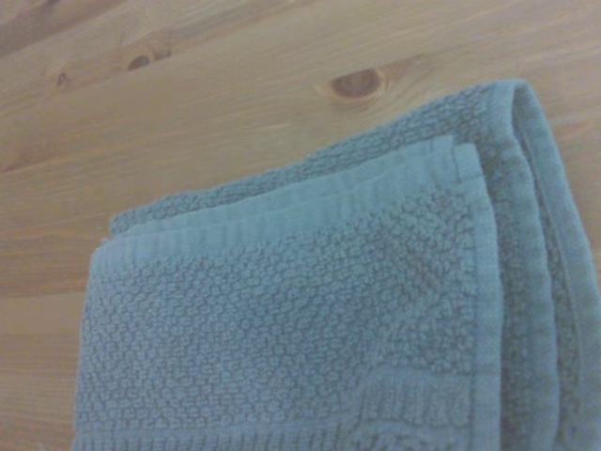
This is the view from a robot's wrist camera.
Of the towel seen at column 330, row 318 and the point at column 172, row 64, the one in front from the camera's view is the towel seen at column 330, row 318.
The depth at the point at column 219, row 317 is 9.7 inches.
Going straight from the towel seen at column 330, row 318 to the point at column 275, row 310 covers 1.0 inches.
Measured point to point, the point at column 192, row 238 and the point at column 39, row 213 are 6.2 inches apart.
The point at column 502, row 225 lies at roughly 7.8 inches from the camera.
